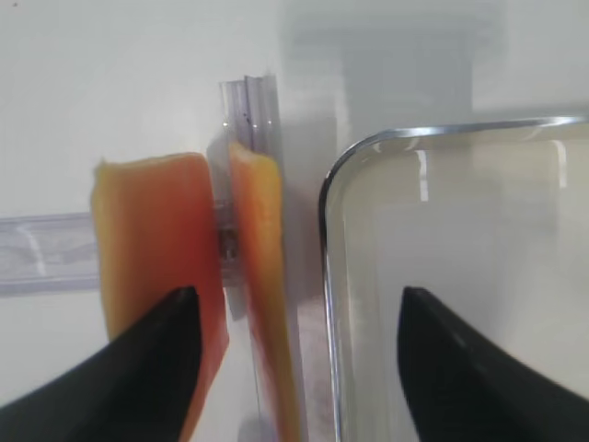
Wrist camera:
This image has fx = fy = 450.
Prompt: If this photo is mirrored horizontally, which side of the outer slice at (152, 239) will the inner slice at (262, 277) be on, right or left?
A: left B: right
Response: A

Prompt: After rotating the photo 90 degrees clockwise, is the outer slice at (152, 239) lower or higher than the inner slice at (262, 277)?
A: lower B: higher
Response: B

